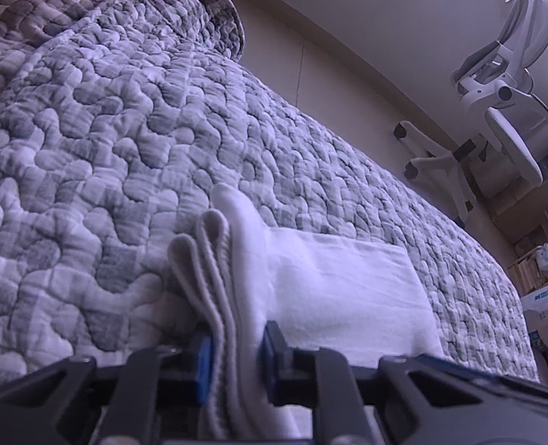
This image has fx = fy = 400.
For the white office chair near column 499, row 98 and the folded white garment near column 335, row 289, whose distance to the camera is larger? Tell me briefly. That's the white office chair.
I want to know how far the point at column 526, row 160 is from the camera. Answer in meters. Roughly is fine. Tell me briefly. Close to 1.4 metres.
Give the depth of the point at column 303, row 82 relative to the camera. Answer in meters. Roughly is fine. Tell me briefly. Depth: 1.5 metres.
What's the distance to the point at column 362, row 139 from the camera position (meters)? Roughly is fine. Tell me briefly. Around 1.5 metres.
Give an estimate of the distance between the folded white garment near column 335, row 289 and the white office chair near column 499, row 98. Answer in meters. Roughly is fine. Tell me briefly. Looks like 1.4 metres.
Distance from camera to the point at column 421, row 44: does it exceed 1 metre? Yes
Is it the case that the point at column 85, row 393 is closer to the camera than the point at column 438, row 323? Yes
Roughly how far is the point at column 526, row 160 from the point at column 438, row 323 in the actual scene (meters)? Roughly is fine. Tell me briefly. ~1.4 metres
